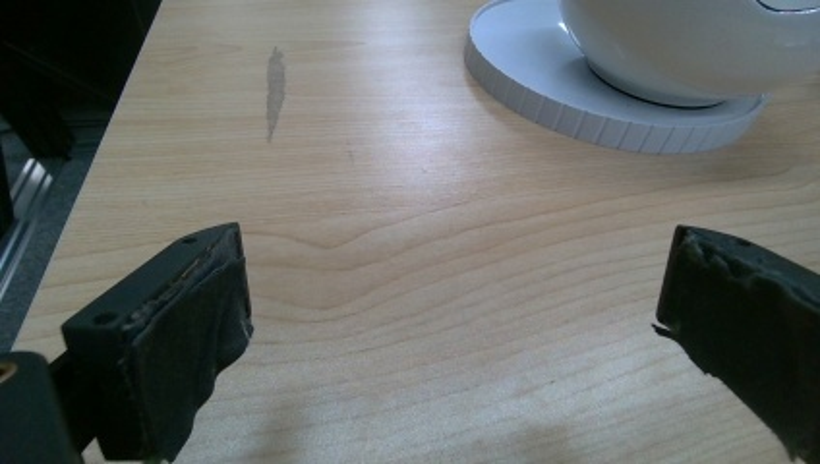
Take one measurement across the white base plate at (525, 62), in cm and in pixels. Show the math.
Real size ~ 15.2 cm
Edges: (470, 27), (727, 144)
Apparent size = sqrt((727 - 470)**2 + (144 - 27)**2) = 282 px
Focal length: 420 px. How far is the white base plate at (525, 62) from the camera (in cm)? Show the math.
Distance from the camera = focal length * real size / apparent size = 420 * 15.2 / 282 = 22.6 cm
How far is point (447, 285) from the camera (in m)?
0.14
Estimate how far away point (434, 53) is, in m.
0.26
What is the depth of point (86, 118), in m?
1.40
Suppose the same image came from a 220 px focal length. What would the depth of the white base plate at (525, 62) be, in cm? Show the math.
Distance from the camera = focal length * real size / apparent size = 220 * 15.2 / 282 = 11.9 cm
